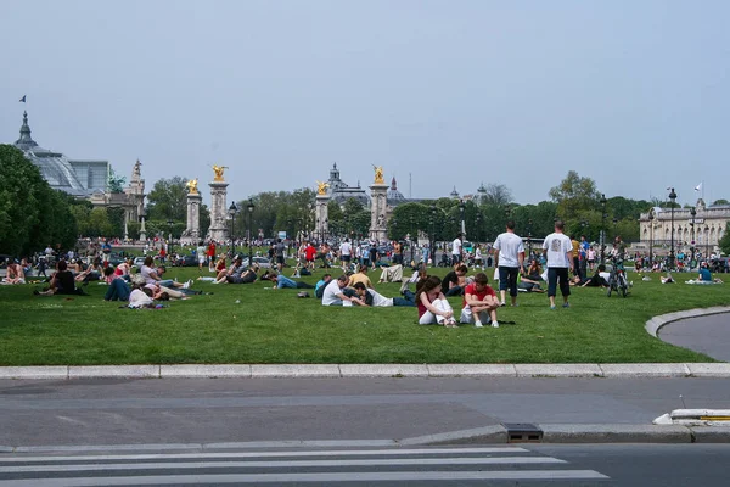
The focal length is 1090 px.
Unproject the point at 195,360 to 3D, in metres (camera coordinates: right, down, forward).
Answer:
(-2.30, 1.59, 14.79)

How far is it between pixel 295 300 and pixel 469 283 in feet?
25.1

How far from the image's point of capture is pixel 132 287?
90.6ft

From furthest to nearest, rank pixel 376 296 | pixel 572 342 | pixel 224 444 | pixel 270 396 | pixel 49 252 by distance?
1. pixel 49 252
2. pixel 376 296
3. pixel 572 342
4. pixel 270 396
5. pixel 224 444

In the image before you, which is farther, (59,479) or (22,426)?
(22,426)

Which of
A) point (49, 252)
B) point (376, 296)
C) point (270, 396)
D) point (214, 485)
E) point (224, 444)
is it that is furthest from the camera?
point (49, 252)

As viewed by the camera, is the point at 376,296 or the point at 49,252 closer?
the point at 376,296

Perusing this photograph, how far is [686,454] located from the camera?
32.5 ft

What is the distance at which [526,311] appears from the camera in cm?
2220

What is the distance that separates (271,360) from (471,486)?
686 cm

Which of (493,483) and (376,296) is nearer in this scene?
(493,483)

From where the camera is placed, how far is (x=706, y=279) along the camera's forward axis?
133 ft

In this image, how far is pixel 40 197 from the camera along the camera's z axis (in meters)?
76.6

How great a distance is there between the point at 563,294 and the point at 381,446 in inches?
517

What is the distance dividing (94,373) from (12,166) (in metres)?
61.3

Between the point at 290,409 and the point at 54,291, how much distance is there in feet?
56.4

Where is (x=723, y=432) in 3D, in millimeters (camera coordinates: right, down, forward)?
(3449, 1821, 10516)

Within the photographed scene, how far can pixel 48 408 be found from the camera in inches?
462

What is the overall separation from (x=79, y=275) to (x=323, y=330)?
19.8 metres

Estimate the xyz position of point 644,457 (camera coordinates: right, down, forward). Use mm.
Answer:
(2484, 1900, 9719)

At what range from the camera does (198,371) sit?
14.3 meters

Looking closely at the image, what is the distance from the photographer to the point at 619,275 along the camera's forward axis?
1107 inches

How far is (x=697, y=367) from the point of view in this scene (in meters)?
14.9
